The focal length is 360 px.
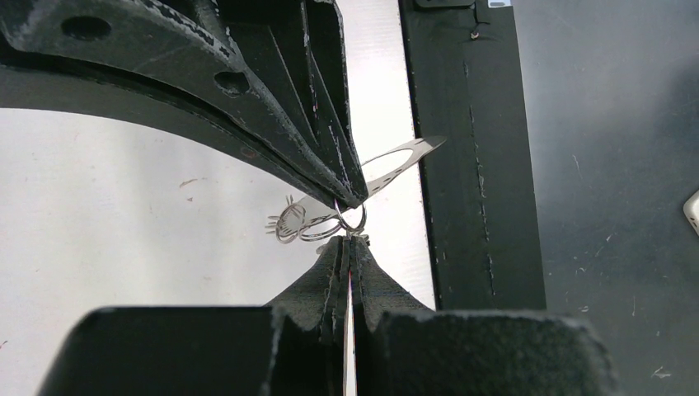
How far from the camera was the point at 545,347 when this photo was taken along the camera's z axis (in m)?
0.03

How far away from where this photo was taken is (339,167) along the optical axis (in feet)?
0.47

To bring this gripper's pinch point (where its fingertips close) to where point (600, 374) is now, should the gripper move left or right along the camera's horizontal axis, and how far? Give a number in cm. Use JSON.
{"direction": "right", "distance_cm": 2.3}

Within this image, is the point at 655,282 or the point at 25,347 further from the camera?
the point at 655,282

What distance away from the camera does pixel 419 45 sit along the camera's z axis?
15.04 inches

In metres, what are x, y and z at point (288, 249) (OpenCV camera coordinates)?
(-0.067, 0.049, 0.363)

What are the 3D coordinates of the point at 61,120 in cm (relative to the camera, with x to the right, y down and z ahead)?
(-26.8, -7.4, 32.4)

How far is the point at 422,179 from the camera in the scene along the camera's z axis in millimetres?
389

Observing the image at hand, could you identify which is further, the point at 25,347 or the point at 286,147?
the point at 25,347

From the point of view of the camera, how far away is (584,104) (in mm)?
421

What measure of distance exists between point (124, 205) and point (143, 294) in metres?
0.09

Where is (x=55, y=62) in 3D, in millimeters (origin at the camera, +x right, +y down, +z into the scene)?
(-64, -30, 76)

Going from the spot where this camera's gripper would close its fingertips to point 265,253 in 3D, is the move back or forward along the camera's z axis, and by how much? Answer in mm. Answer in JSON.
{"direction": "forward", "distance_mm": 210}

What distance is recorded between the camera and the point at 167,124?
0.11 meters

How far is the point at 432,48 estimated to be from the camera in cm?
38.4

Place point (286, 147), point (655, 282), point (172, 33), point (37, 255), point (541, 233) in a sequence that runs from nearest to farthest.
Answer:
point (172, 33)
point (286, 147)
point (37, 255)
point (541, 233)
point (655, 282)

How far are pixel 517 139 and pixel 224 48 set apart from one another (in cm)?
38.6

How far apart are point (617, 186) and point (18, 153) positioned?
0.63 meters

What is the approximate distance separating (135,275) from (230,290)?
0.09 metres

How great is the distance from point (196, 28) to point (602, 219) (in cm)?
48.9

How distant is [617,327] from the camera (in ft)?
1.44

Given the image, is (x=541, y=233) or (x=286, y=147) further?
(x=541, y=233)

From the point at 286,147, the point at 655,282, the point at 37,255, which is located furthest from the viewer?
the point at 655,282

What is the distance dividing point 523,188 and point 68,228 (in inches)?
18.32

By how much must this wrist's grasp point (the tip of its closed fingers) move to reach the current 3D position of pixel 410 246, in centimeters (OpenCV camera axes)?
(6.1, 3.0, 23.6)

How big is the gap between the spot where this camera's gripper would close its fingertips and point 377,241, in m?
0.23

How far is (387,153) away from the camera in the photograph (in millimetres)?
368
